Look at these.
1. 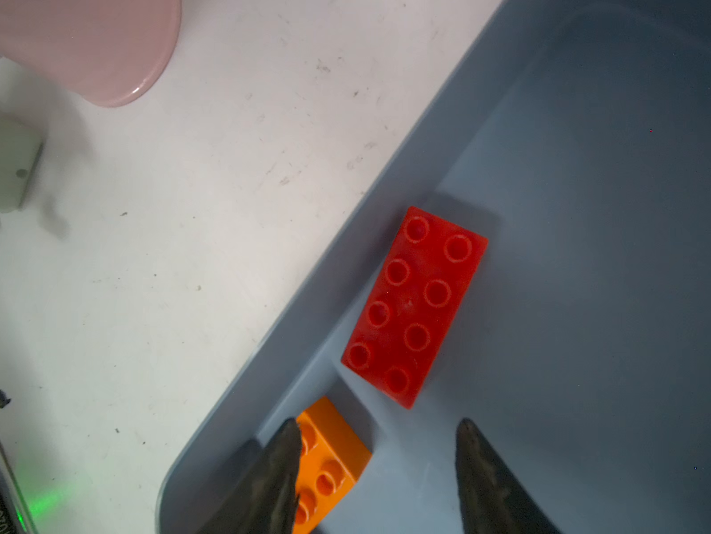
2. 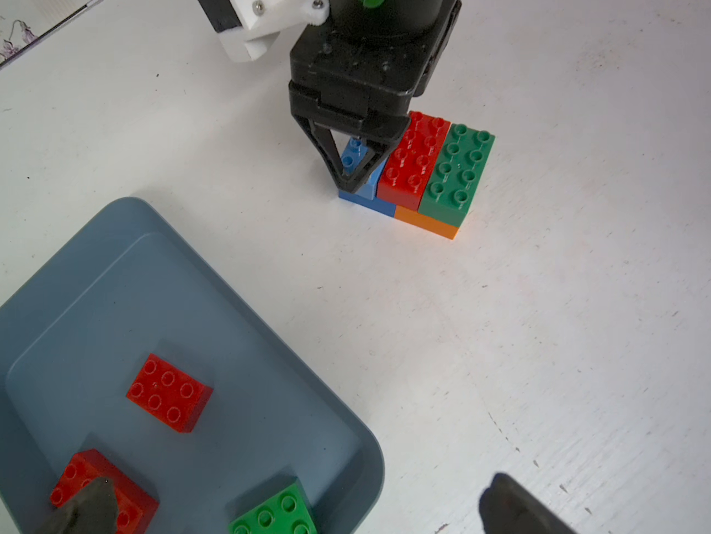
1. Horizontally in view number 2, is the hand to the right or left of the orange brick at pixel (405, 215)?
Left.
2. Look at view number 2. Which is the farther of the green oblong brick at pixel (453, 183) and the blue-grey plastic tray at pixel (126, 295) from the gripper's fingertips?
The blue-grey plastic tray.
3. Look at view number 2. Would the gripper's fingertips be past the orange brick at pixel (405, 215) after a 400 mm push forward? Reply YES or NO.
YES.
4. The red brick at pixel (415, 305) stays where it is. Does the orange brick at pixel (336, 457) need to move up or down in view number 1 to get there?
Up.
